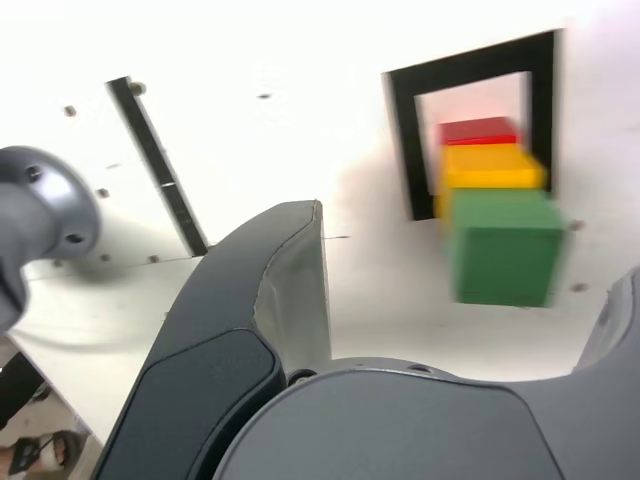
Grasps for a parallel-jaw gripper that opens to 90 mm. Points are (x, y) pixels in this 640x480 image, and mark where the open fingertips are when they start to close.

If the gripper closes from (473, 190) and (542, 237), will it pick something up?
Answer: No

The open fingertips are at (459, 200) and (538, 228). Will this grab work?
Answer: No

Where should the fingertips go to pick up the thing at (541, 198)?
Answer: [[424, 218], [568, 223]]

